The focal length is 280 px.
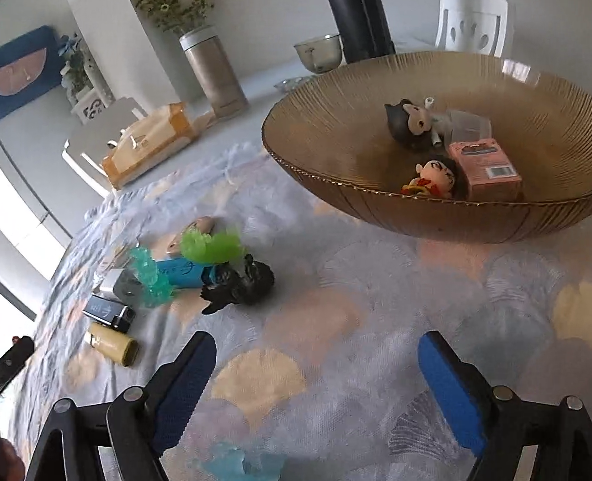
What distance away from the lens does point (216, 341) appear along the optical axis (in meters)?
0.166

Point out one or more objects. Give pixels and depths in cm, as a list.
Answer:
- blue tube (181, 273): 20.5 cm
- pink box (485, 169): 15.5 cm
- brown ribbed bowl (449, 213): 8.7 cm

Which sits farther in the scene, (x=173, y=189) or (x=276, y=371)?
(x=173, y=189)

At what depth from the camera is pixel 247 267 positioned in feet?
0.565

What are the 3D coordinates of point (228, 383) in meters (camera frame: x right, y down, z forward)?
(-0.040, 0.080, 0.143)

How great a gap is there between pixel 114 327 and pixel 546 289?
0.309 m

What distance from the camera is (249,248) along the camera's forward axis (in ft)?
0.703

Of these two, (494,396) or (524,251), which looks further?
(524,251)

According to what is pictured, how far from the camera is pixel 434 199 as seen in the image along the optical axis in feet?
0.278

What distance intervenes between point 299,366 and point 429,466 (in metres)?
0.084

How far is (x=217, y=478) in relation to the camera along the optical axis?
10.1 centimetres

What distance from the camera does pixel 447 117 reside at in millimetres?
199

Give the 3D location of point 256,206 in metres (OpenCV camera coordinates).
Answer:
(-0.036, -0.031, 0.251)

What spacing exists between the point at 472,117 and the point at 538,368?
0.193 metres

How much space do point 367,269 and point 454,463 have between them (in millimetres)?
118

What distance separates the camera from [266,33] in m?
0.791

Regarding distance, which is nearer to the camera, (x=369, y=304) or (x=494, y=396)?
(x=494, y=396)

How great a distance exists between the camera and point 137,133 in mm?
442
